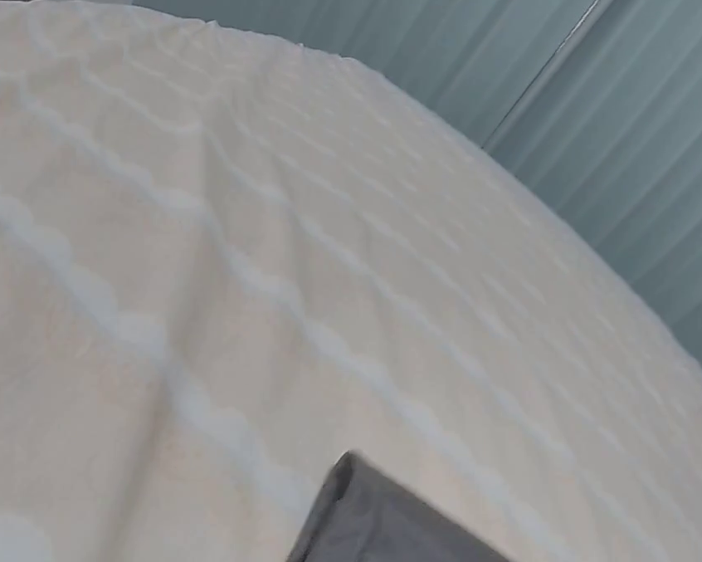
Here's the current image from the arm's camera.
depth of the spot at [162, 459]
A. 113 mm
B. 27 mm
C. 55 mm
A. 113 mm

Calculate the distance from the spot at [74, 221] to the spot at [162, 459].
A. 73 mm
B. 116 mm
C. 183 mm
B. 116 mm

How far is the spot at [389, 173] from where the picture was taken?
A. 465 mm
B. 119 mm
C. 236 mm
A. 465 mm

